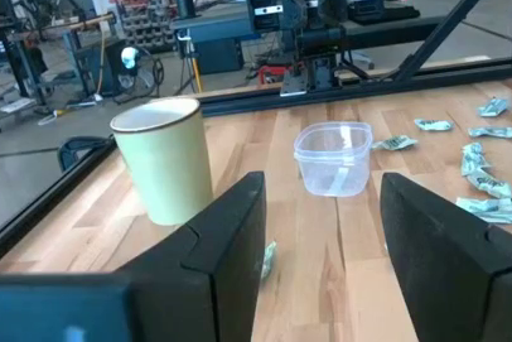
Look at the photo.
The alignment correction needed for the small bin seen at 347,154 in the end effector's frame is 2.0 in to the right and 4.9 in down.
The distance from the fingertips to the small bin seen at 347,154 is 12.5 in.
